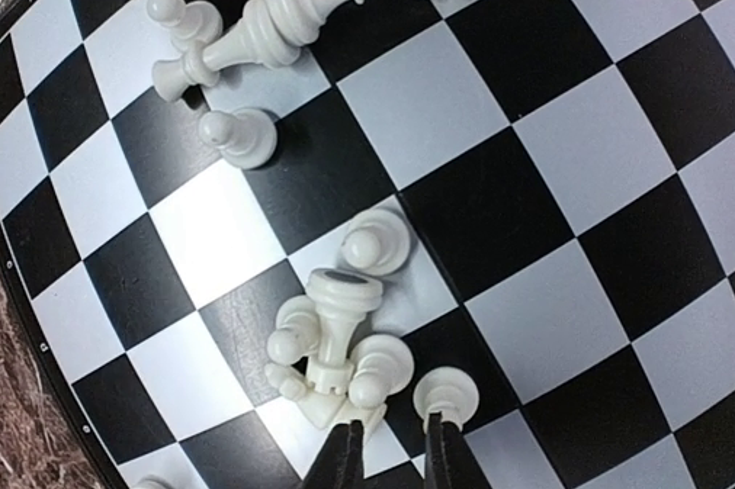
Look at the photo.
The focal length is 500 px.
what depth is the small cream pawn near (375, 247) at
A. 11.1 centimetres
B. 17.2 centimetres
A
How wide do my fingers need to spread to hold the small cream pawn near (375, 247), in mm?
15 millimetres
